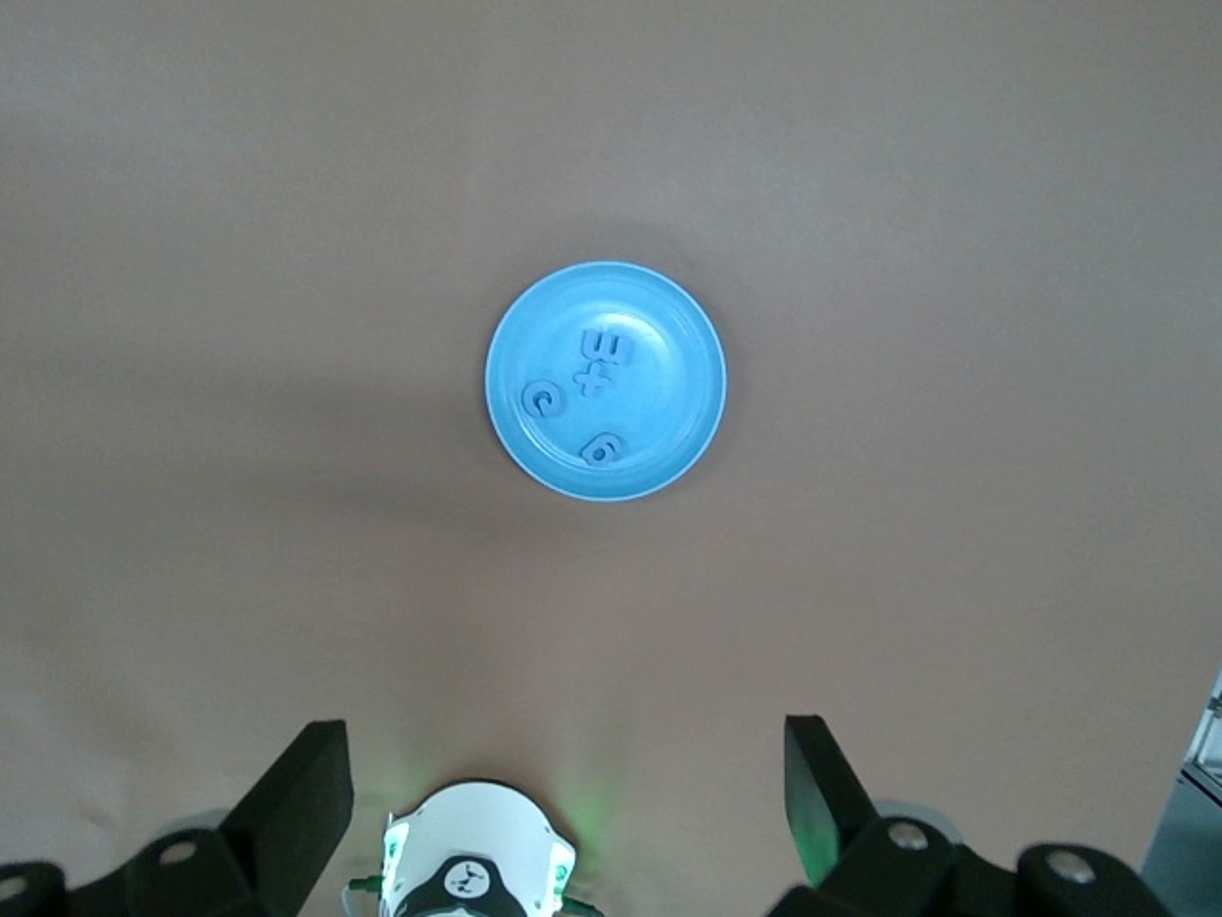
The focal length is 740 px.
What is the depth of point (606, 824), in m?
0.73
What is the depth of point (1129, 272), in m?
0.61
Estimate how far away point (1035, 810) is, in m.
0.73
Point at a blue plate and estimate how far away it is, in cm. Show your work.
Position in the image: (604, 383)
Edge pixels: (485, 381), (724, 381)
Span in pixels = 724 - 485 = 239 px
True span: about 19.5 cm
Distance from the camera = focal length * true span / span in pixels = 740 * 19.5 / 239 = 60.4 cm
